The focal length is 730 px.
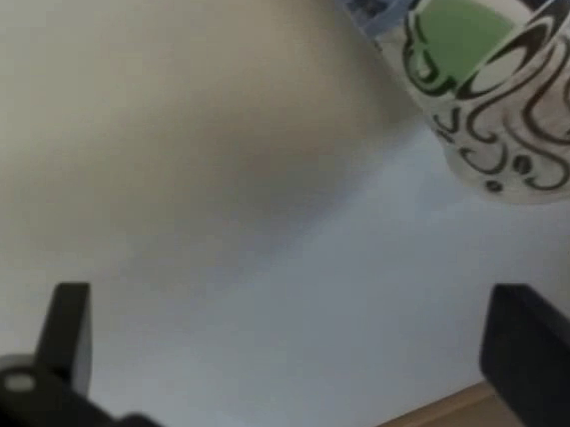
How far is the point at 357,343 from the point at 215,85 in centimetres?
16.0

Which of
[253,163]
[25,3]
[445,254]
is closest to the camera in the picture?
[25,3]

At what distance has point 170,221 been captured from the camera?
11.06 inches

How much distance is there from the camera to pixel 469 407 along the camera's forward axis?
422 millimetres

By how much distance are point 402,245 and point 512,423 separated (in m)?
0.135

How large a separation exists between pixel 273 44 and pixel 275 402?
7.04 inches

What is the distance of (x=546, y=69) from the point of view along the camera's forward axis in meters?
0.226

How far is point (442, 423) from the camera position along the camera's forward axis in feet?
1.364

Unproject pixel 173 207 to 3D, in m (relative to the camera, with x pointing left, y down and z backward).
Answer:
(0.043, -0.002, -0.279)

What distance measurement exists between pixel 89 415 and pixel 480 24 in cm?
16.8

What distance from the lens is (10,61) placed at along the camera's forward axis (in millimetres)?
224

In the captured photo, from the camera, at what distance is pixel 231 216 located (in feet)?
0.964

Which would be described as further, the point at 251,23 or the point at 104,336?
the point at 104,336

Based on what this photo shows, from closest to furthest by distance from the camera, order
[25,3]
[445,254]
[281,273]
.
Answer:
[25,3] < [281,273] < [445,254]

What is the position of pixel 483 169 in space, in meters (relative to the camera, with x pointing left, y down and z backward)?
(-0.062, -0.014, -0.253)

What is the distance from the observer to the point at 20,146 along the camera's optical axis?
0.782 ft

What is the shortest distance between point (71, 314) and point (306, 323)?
0.215 metres

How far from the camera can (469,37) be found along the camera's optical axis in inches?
8.88

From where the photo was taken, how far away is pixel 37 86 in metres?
0.231

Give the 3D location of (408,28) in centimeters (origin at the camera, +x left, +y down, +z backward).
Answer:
(-3.6, -5.5, -23.2)

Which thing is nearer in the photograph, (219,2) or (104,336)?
(219,2)

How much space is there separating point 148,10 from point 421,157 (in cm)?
13.9
